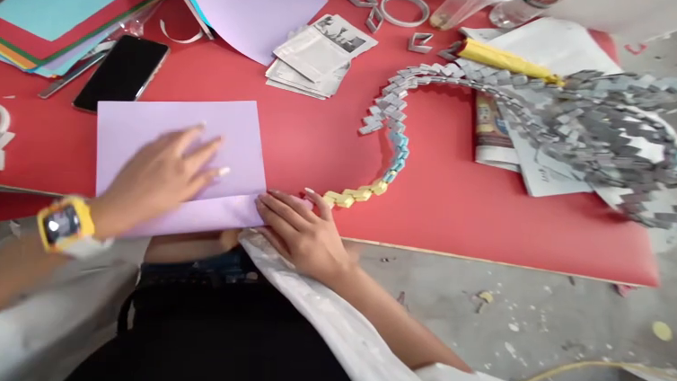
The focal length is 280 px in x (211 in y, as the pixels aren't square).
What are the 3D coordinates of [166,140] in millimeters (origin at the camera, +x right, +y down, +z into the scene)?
(-173, -62, 248)

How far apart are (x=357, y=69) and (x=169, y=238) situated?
0.469m

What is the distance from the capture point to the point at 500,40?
0.498 meters

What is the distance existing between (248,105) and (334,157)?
0.160 metres

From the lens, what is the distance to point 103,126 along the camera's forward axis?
0.289 m

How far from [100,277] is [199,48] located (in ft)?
1.567

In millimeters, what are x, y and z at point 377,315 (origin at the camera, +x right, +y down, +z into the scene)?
(34, 176, 379)

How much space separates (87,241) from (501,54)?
62.9 cm

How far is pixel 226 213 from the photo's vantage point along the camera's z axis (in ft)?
1.069

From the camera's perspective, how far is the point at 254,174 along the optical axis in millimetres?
369

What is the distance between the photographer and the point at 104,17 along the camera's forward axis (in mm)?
281

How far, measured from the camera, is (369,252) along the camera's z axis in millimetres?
1155

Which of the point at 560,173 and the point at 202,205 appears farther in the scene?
the point at 560,173

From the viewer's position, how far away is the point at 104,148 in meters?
0.294

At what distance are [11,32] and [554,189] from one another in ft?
2.796

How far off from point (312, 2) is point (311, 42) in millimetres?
106

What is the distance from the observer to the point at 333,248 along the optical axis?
0.364 metres

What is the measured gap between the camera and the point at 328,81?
404 millimetres

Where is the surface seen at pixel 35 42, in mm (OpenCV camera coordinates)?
(-405, -256, 252)
